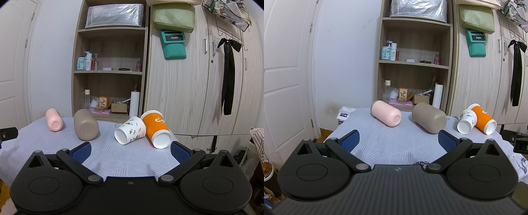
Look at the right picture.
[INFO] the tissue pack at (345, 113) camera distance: 93.7 cm
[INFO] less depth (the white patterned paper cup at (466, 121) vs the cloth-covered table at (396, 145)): the cloth-covered table
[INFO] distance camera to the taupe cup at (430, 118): 34.2 cm
